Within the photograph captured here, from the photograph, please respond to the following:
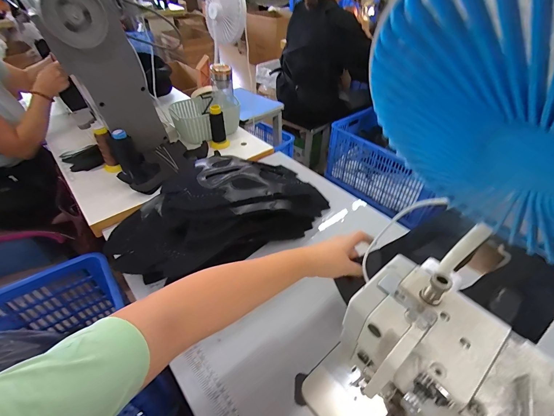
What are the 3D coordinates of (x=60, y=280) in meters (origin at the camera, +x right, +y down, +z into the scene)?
(-0.604, 0.201, 0.770)

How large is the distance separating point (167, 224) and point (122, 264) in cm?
11.7

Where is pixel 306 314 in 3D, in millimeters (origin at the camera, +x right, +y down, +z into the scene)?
(50, 180, 468)

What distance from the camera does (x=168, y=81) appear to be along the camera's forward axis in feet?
3.986

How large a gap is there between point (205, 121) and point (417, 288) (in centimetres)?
76.4

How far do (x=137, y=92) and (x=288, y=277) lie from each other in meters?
0.679

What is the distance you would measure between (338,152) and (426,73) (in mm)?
1373

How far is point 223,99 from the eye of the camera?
0.949 metres

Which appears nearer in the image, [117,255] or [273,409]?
[273,409]

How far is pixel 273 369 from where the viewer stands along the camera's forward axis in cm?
42.3

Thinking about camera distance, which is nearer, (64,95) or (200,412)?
(200,412)

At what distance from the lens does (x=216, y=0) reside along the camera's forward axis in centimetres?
105.5

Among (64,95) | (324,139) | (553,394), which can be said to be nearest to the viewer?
(553,394)

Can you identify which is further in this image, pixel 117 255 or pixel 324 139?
pixel 324 139

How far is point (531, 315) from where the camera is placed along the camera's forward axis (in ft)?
1.131

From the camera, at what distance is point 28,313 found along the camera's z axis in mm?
728

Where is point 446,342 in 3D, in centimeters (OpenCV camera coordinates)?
(14.1, 11.1, 22.9)

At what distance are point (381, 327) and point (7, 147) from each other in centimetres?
110.5

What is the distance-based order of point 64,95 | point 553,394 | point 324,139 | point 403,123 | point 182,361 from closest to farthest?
point 403,123 → point 553,394 → point 182,361 → point 64,95 → point 324,139

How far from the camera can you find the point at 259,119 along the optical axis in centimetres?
116.1

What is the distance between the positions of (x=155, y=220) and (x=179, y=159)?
29.2cm

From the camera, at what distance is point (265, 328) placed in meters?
0.465

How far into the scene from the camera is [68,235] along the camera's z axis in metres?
1.011
